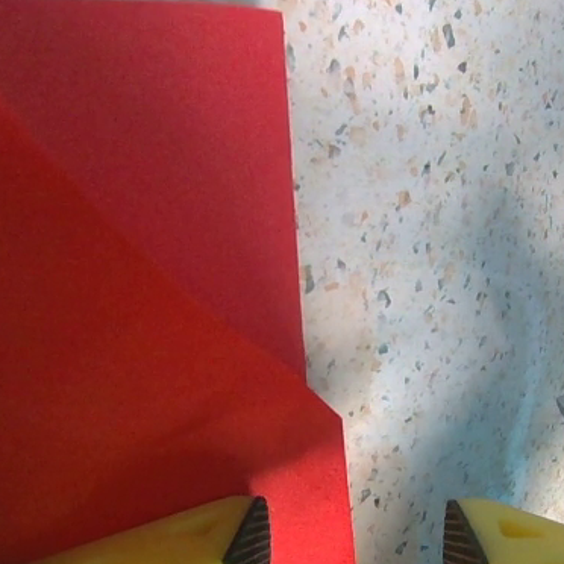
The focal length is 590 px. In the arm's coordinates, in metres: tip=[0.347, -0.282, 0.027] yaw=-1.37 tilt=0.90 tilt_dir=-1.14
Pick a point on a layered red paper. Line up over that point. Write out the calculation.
Layered red paper: at (82, 360)
Going straight down, the gripper lands at: (300, 497)
Offset right in the picture ≈ -0.033 m
Offset up in the picture ≈ 0.034 m
Picture right, in the arm's axes = (cos(yaw), sin(yaw)) = (cos(-1.37), sin(-1.37)) = (0.199, -0.980)
Picture up, in the arm's axes = (-sin(yaw), cos(yaw)) = (0.980, 0.199)
Move = offset right × picture right + offset up × picture up = -0.033 × (0.199, -0.980) + 0.034 × (0.980, 0.199) = (0.027, 0.039) m
Goal = tip + move = (0.347, -0.282) + (0.027, 0.039) = (0.374, -0.243) m
Length of the move = √(0.027² + 0.039²) = 0.047 m
Lined up before moving (within 0.02 m)? 0.047 ≥ 0.02, so no
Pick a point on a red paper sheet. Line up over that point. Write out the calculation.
Red paper sheet: at (59, 402)
Going straight down, the gripper lands at: (300, 497)
Offset right in the picture ≈ -0.036 m
Offset up in the picture ≈ 0.030 m
Picture right, in the arm's axes = (cos(yaw), sin(yaw)) = (cos(-1.37), sin(-1.37)) = (0.199, -0.980)
Picture up, in the arm's axes = (-sin(yaw), cos(yaw)) = (0.980, 0.199)
Move = offset right × picture right + offset up × picture up = -0.036 × (0.199, -0.980) + 0.030 × (0.980, 0.199) = (0.022, 0.041) m
Goal = tip + move = (0.347, -0.282) + (0.022, 0.041) = (0.369, -0.241) m
Length of the move = √(0.022² + 0.041²) = 0.047 m
Lined up before moving (within 0.02 m)? 0.047 ≥ 0.02, so no
